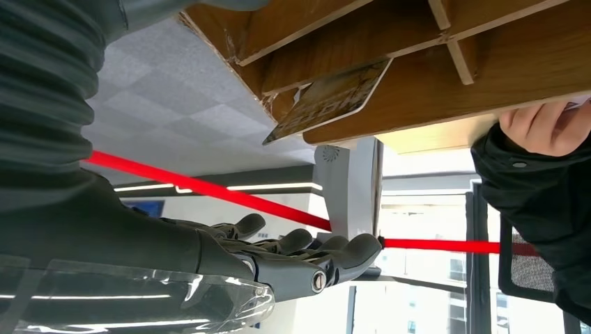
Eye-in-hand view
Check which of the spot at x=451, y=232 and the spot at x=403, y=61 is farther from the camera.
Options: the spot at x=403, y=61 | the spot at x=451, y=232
the spot at x=451, y=232
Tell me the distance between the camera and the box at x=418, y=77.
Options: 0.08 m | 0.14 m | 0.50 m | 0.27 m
0.14 m
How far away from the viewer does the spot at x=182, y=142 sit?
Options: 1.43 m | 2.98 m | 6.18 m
2.98 m
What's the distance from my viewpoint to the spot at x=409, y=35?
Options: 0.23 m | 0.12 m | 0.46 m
0.12 m
